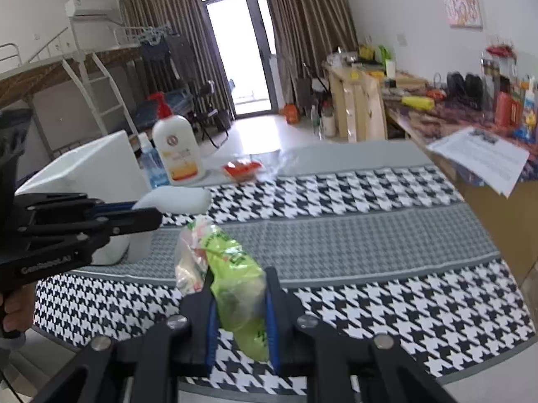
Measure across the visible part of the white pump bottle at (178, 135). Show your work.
Actual size ≈ 7.9 cm
Edges: (155, 145), (192, 130)
Size in the image = √((192 − 155)² + (145 − 130)²) = 40 px
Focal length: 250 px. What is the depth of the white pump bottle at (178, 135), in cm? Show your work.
Distance from the camera = focal length × actual size ÷ size in the image = 250 × 7.9 ÷ 40 = 49.4 cm
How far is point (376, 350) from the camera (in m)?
0.061
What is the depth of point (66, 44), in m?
2.154
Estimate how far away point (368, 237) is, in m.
0.289
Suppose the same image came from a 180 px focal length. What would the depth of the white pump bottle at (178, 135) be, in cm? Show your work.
Distance from the camera = focal length × actual size ÷ size in the image = 180 × 7.9 ÷ 40 = 35.5 cm
